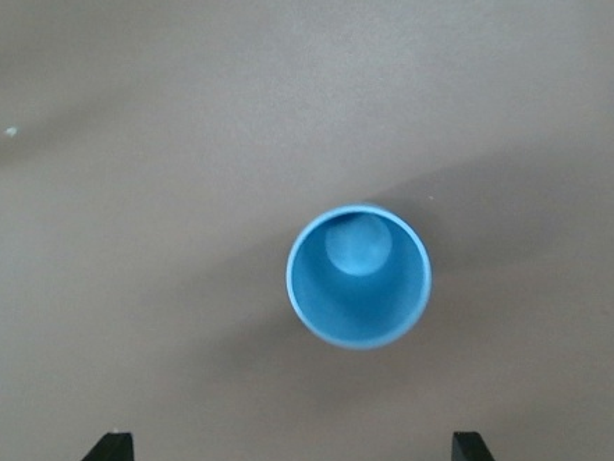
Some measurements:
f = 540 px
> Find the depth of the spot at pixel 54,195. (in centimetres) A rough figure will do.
41 centimetres
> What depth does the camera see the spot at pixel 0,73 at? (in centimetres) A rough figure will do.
40 centimetres
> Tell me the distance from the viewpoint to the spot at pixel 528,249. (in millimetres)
388 millimetres
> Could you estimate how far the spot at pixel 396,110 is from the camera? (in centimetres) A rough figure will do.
38 centimetres
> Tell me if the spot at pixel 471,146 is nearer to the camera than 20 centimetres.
no
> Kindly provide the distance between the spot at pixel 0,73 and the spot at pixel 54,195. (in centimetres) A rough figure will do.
10 centimetres
